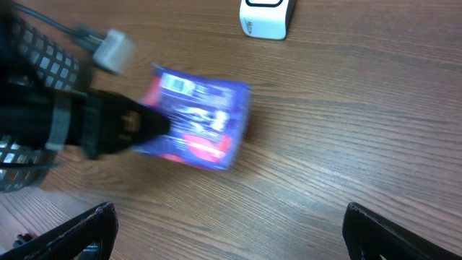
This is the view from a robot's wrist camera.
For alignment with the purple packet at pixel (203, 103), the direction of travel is left.
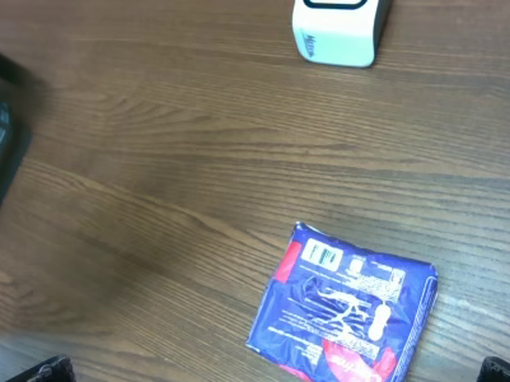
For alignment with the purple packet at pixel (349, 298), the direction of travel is right.
